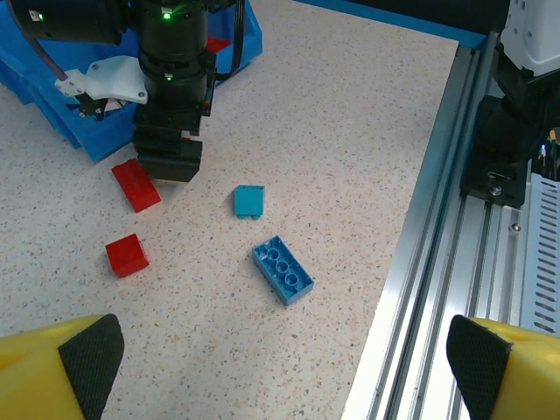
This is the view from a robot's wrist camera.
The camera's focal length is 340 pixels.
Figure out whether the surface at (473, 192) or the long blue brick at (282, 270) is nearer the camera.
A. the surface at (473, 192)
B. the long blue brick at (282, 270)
B
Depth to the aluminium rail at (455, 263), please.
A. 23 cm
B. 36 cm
B
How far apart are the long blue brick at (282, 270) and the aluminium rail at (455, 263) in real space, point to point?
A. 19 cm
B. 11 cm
A
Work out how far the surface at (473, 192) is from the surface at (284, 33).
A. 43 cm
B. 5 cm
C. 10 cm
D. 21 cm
A
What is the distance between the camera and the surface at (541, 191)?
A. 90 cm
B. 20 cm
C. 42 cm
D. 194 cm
C
